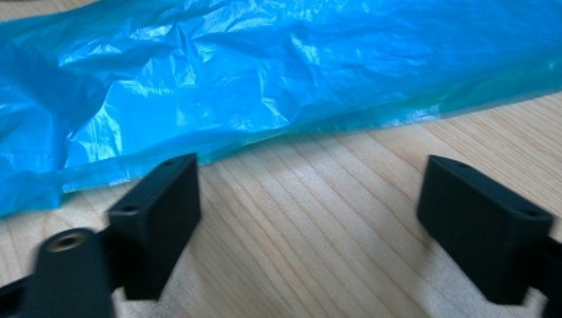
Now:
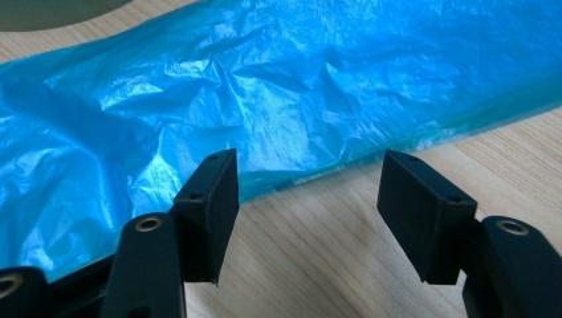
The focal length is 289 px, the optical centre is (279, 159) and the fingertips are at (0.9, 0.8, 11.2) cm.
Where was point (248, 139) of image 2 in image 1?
[199, 101]
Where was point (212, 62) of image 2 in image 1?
[175, 29]
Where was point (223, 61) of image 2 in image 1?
[186, 28]
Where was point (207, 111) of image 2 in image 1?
[161, 72]
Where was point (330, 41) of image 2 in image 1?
[299, 16]
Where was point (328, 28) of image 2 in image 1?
[298, 4]
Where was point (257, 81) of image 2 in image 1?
[218, 48]
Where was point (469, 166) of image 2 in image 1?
[437, 148]
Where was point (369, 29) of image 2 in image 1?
[341, 8]
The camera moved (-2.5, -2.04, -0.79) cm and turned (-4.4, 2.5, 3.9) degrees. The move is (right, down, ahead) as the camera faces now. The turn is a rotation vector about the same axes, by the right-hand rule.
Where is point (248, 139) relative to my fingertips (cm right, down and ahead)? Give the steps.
In image 1: (199, 101)
Lens distortion: small
With the camera's turn undone = (199, 101) rotated by (4.4, -2.5, -3.9) degrees = (179, 83)
Shift in x = 179 - 248 = -69 px
Pixels from centre = 179 - 279 = -100 px
Depth = (focal length × move right - pixels from centre × move ahead) / shift = (289 × (-2.5) - (-100) × (-0.79)) / (-69) = (-722.5 - 79) / (-69) = -801.5 / (-69) = 11.6 cm
Right of the camera = (x - centre x) × depth / focal length = (248 - 279) × 11.6 / 289 = -1.2 cm
Down from the camera = (y - centre y) × depth / focal length = (139 - 159) × 11.6 / 289 = -0.8 cm
Offset = (right, down, depth) - fingertips = (-1.2, -0.8, 11.6) - (0.9, 0.8, 11.2) = (-2.1, -1.6, 0.4) cm
Between the fingers? maybe
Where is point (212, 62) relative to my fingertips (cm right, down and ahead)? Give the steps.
In image 1: (175, 29)
Lens distortion: small
With the camera's turn undone = (175, 29) rotated by (4.4, -2.5, -3.9) degrees = (146, 7)
Shift in x = 146 - 212 = -66 px
Pixels from centre = 146 - 279 = -133 px
Depth = (focal length × move right - pixels from centre × move ahead) / shift = (289 × (-2.5) - (-133) × (-0.79)) / (-66) = (-722.5 - 105.07) / (-66) = -827.57 / (-66) = 12.5 cm
Right of the camera = (x - centre x) × depth / focal length = (212 - 279) × 12.5 / 289 = -2.9 cm
Down from the camera = (y - centre y) × depth / focal length = (62 - 159) × 12.5 / 289 = -4.2 cm
Offset = (right, down, depth) - fingertips = (-2.9, -4.2, 12.5) - (0.9, 0.8, 11.2) = (-3.8, -5.0, 1.3) cm
Between the fingers? no
